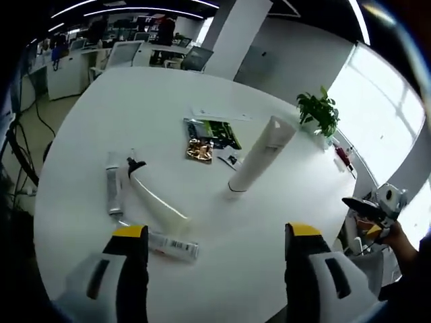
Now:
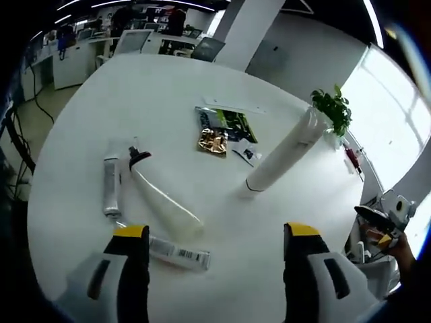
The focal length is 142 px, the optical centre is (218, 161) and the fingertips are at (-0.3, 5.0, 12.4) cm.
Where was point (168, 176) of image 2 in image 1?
[162, 182]
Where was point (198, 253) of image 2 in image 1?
[187, 244]
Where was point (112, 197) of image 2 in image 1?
[115, 200]
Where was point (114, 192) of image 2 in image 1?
[117, 196]
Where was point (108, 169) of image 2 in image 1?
[110, 177]
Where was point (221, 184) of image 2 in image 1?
[208, 187]
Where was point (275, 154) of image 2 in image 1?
[248, 159]
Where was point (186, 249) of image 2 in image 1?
[177, 240]
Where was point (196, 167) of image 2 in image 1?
[186, 173]
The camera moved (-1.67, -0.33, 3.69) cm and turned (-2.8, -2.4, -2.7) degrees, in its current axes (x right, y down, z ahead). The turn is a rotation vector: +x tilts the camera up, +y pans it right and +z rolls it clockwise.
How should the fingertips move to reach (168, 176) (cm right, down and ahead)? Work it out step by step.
Same point in image 1: (162, 182)
Lens distortion: small
With the camera's turn undone = (162, 182) rotated by (2.8, 2.4, 2.7) degrees = (168, 172)
Shift in y = 172 − 176 = -4 px, too small to triangulate
Estimated depth ≈ 21.8 cm
Right of the camera ≈ -7.9 cm
Down from the camera ≈ 2.4 cm
Offset = (right, down, depth) − fingertips = (-7.9, 2.4, 21.8) − (-0.3, 5.0, 12.4) = (-7.6, -2.6, 9.4) cm
Would closing now pinch that exact spot? no
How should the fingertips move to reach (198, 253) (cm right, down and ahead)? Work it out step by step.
Same point in image 1: (187, 244)
Lens distortion: too large to triangulate
Estimated depth ≈ 14.0 cm
Right of the camera ≈ -2.3 cm
Down from the camera ≈ 10.7 cm
Offset = (right, down, depth) − fingertips = (-2.3, 10.7, 14.0) − (-0.3, 5.0, 12.4) = (-2.0, 5.7, 1.6) cm
Would closing now pinch that exact spot? no
